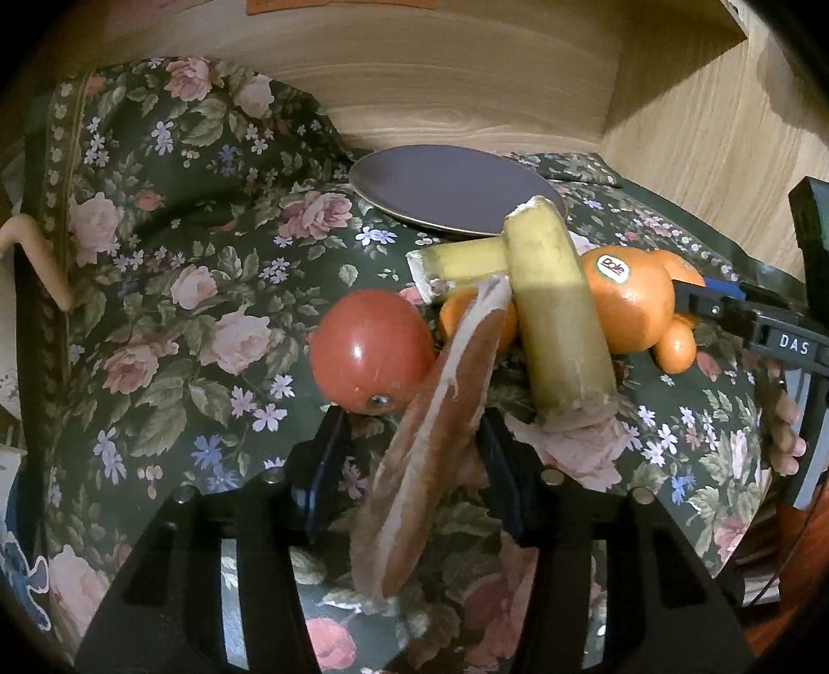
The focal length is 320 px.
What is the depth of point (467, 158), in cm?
30.3
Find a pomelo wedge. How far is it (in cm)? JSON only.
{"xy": [436, 431], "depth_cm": 8.7}
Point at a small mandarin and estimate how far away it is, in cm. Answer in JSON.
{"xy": [676, 350], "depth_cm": 13.4}
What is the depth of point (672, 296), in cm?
12.0
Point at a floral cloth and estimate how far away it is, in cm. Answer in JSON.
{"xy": [182, 322], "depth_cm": 15.1}
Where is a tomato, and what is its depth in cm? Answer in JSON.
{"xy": [371, 350], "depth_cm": 10.5}
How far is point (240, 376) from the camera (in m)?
0.130
